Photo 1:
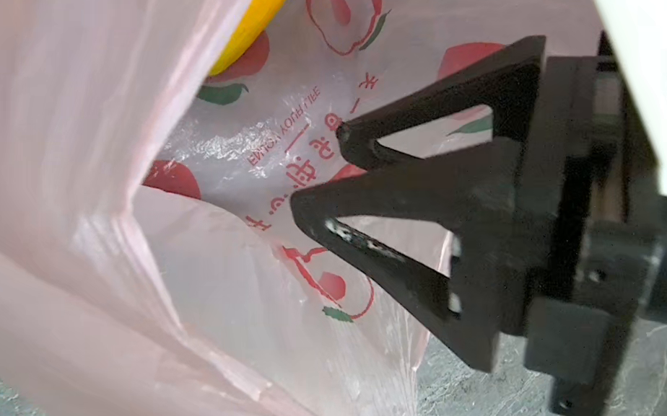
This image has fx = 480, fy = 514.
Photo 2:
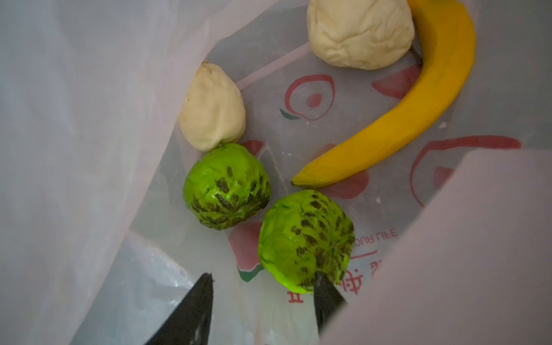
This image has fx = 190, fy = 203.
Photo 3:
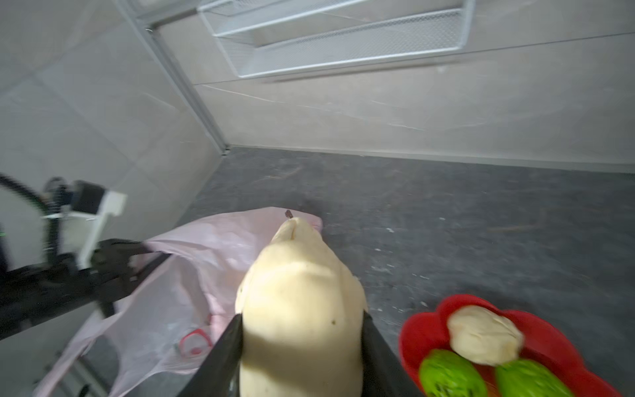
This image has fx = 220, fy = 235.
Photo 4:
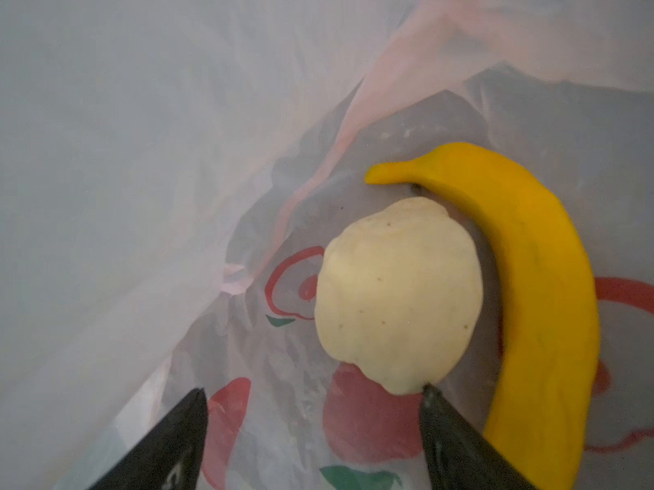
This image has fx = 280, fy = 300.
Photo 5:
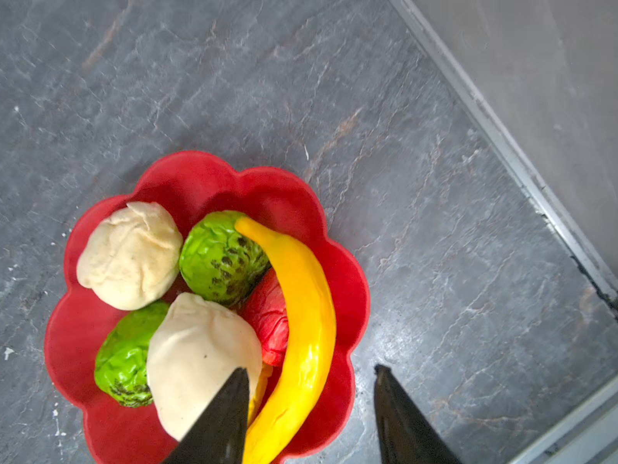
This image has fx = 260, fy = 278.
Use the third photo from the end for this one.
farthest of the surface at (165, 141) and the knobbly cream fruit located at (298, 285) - The surface at (165, 141).
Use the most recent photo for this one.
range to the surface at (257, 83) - 268 mm.
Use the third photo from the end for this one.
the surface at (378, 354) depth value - 72 mm.
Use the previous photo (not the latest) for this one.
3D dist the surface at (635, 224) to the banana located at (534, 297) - 59 mm.
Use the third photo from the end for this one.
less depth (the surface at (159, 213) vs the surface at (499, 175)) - The surface at (499, 175).
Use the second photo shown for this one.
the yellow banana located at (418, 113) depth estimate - 151 mm.
